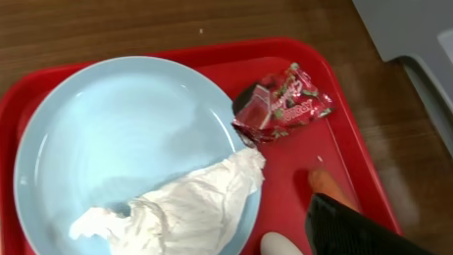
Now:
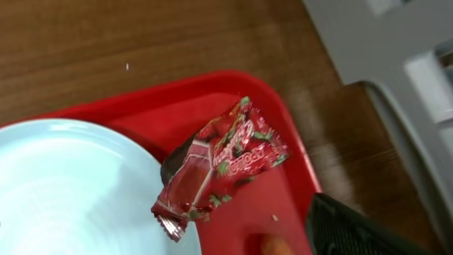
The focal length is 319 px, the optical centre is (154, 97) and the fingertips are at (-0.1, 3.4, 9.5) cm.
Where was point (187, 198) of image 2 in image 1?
[254, 125]
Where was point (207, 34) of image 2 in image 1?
[266, 13]
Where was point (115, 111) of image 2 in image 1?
[193, 60]
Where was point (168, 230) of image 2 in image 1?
[244, 141]
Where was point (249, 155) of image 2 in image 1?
[299, 107]
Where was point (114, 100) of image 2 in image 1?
[191, 50]
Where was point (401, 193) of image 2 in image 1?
[434, 156]
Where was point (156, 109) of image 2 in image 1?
[224, 64]
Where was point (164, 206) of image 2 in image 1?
[238, 124]
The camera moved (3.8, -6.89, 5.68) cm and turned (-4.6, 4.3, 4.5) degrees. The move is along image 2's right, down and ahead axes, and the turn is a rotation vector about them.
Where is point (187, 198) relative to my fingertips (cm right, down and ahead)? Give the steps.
Match in image 1: (254, 125)
Lens distortion: small
Without the rotation = (254, 125) rotated by (4.6, -4.3, -4.5) degrees = (229, 92)
Parallax in y = 92 - 198 = -106 px
Pixels from centre = 92 - 97 = -5 px
Depth = (focal length * move down - pixels from centre * move ahead) / parallax = (319 * (-6.89) - (-5) * 5.68) / (-106) = (-2197.91 - (-28.4)) / (-106) = -2169.51 / (-106) = 20.5 cm
Right of the camera = (x - centre x) * depth / focal length = (187 - 154) * 20.5 / 319 = 2.1 cm
Down from the camera = (y - centre y) * depth / focal length = (198 - 97) * 20.5 / 319 = 6.5 cm
Offset = (right, down, depth) - fingertips = (2.1, 6.5, 20.5) - (-0.1, 3.4, 9.5) = (2.2, 3.1, 11.0) cm
Between the fingers? no
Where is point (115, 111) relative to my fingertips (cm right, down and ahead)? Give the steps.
Match in image 1: (193, 60)
Lens distortion: small
Without the rotation = (193, 60) rotated by (4.6, -4.3, -4.5) degrees = (165, 32)
Parallax in y = 32 - 111 = -79 px
Pixels from centre = 32 - 97 = -65 px
Depth = (focal length * move down - pixels from centre * move ahead) / parallax = (319 * (-6.89) - (-65) * 5.68) / (-79) = (-2197.91 - (-369.2)) / (-79) = -1828.71 / (-79) = 23.1 cm
Right of the camera = (x - centre x) * depth / focal length = (115 - 154) * 23.1 / 319 = -2.8 cm
Down from the camera = (y - centre y) * depth / focal length = (111 - 97) * 23.1 / 319 = 1.0 cm
Offset = (right, down, depth) - fingertips = (-2.8, 1.0, 23.1) - (-0.1, 3.4, 9.5) = (-2.7, -2.4, 13.6) cm
Between the fingers? no
